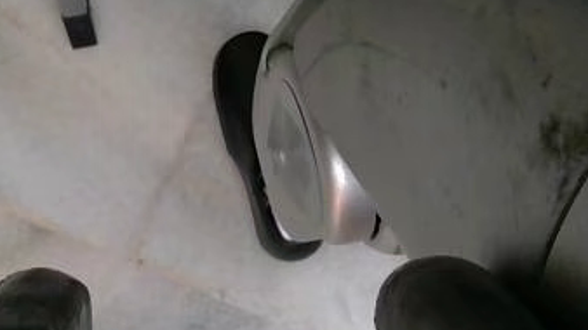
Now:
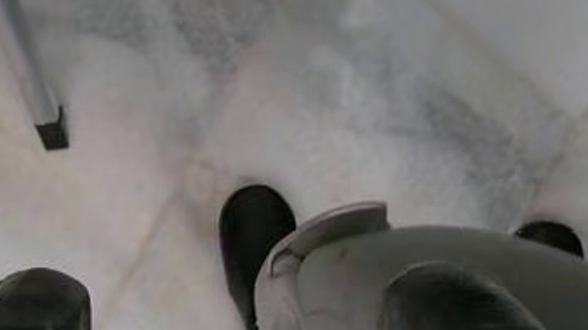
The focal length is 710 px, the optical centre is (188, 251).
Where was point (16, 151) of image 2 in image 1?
[40, 51]
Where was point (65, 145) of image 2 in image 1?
[93, 41]
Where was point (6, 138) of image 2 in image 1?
[27, 37]
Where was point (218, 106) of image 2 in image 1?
out of view
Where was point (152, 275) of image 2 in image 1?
[191, 177]
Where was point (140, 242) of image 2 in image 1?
[177, 143]
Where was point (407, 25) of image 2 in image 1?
out of view
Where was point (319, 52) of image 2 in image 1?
out of view
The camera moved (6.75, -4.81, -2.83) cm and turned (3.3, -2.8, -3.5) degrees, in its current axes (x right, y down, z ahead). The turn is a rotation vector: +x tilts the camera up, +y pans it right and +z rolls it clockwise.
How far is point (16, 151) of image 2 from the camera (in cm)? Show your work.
Match in image 1: (40, 51)
Lens distortion: small
Without the rotation = (40, 51) rotated by (-3.3, 2.8, 3.5) degrees = (89, 89)
Parallax in x = 89 − 16 = 73 px
Pixels from centre = 89 − 188 = -99 px
Depth = (focal length × move right − pixels from centre × move ahead) / parallax = (710 × 6.75 − (-99) × (-2.83)) / 73 = (4792.5 − 280.17) / 73 = 4512.33 / 73 = 61.8 cm
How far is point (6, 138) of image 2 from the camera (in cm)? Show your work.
Match in image 1: (27, 37)
Lens distortion: small
Without the rotation = (27, 37) rotated by (-3.3, 2.8, 3.5) degrees = (77, 75)
Parallax in x = 77 − 6 = 71 px
Pixels from centre = 77 − 188 = -111 px
Depth = (focal length × move right − pixels from centre × move ahead) / parallax = (710 × 6.75 − (-111) × (-2.83)) / 71 = (4792.5 − 314.13) / 71 = 4478.37 / 71 = 63.1 cm
